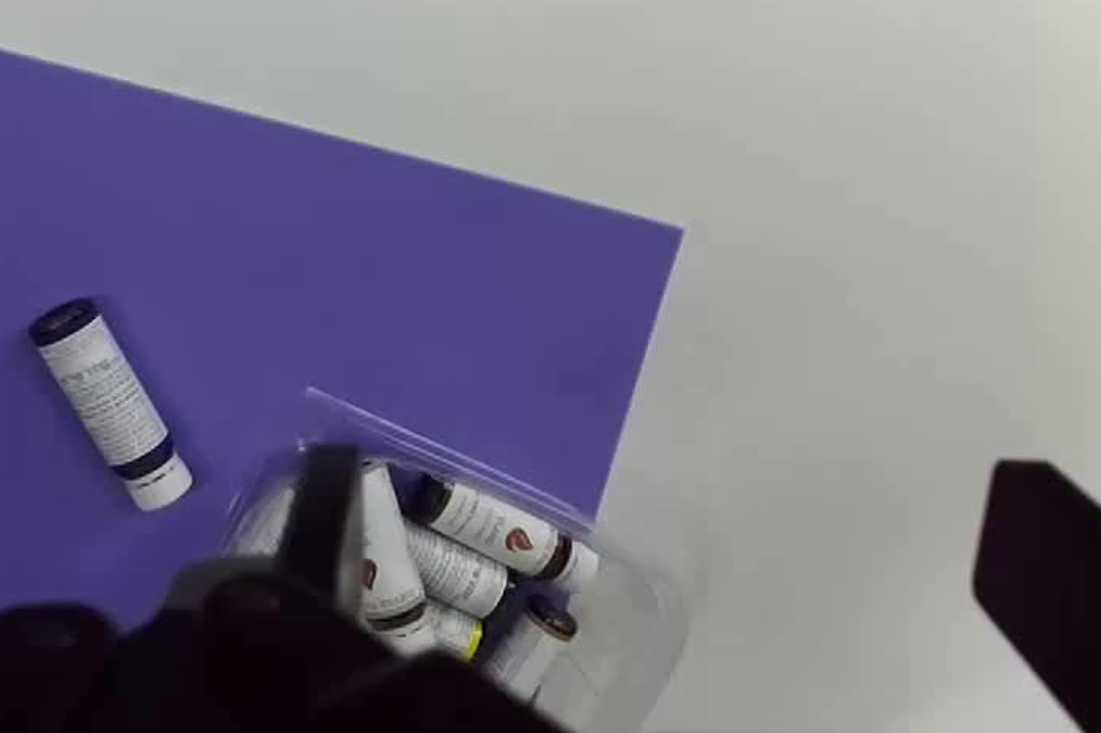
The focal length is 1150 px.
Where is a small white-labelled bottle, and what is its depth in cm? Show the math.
Location: (88, 367)
Opposite edges: (54, 307), (169, 504)
Span in pixels = sqrt((169 - 54)^2 + (504 - 307)^2) = 228 px
Real span: about 8.1 cm
Distance = focal length * real span / span in pixels = 1150 * 8.1 / 228 = 40.9 cm
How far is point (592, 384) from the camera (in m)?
0.463
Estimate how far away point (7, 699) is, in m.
0.098
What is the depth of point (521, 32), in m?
0.414
